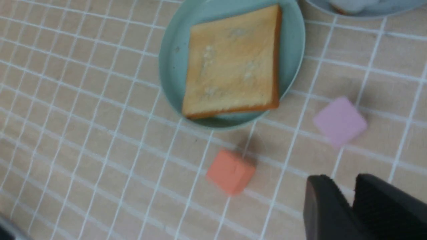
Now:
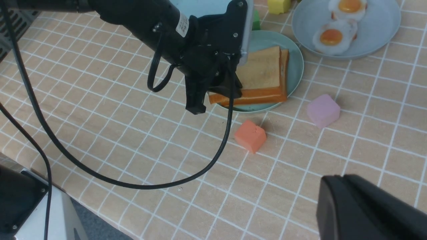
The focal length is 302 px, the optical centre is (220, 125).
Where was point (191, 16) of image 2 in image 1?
moved
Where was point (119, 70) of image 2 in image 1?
[62, 63]
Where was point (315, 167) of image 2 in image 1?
hidden
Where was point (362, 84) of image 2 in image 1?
[408, 60]
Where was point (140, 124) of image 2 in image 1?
[96, 147]
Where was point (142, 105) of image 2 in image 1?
[95, 117]
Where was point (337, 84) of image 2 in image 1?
[363, 62]
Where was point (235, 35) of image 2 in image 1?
moved
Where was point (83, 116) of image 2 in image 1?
[34, 136]
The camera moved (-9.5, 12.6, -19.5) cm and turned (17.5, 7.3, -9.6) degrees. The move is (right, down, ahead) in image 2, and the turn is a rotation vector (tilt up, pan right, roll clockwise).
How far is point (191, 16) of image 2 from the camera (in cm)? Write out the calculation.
Match in image 1: it moved, so can't triangulate
Estimated depth ≈ 37.1 cm
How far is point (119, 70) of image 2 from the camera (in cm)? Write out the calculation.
Match in image 1: (62, 63)
Lens distortion: small
With the camera's turn undone = (62, 63) rotated by (-17.5, -7.3, 9.6) degrees = (21, 125)
Disparity in x = 21 - 119 = -98 px
Pixels from centre = 21 - 220 = -199 px
Depth = (focal length * move right - pixels from centre * move ahead) / disparity = (302 * (-9.5) - (-199) * (-19.5)) / (-98) = (-2869 - 3880.5) / (-98) = -6749.5 / (-98) = 68.9 cm
